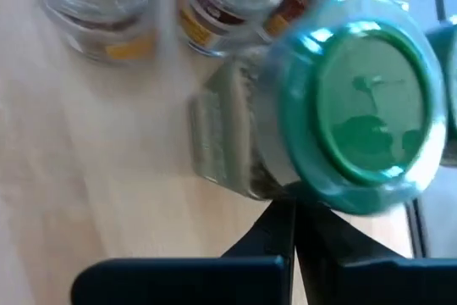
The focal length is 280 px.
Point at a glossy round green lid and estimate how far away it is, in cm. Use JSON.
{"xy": [371, 109], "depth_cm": 7.7}
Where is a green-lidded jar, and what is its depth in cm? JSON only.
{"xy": [350, 113], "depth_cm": 7.6}
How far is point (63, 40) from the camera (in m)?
0.121
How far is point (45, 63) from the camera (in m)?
0.154
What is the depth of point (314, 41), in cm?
7.4
